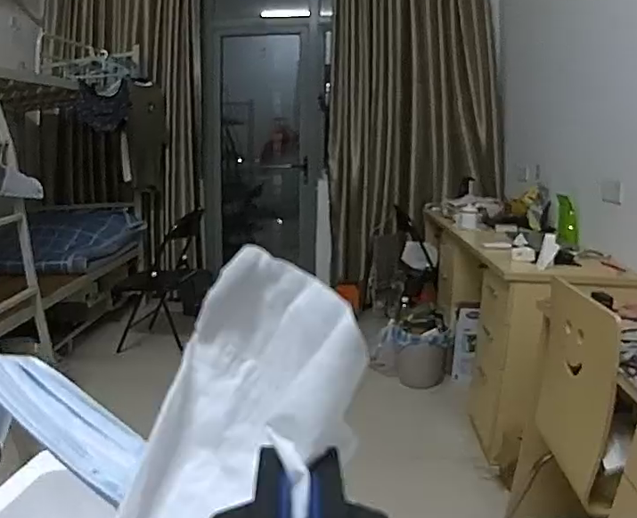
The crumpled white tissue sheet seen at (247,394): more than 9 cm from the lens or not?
yes
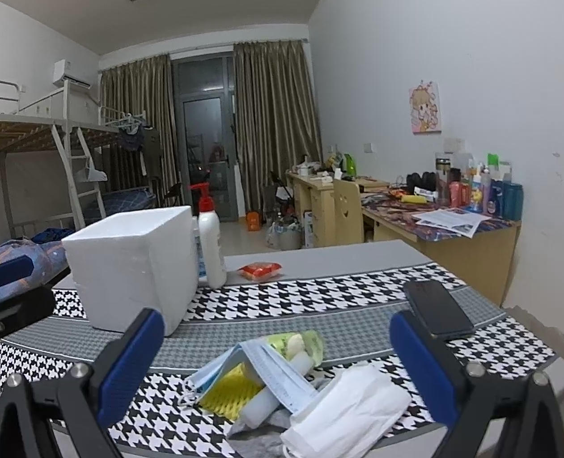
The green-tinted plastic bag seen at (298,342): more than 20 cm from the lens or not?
yes
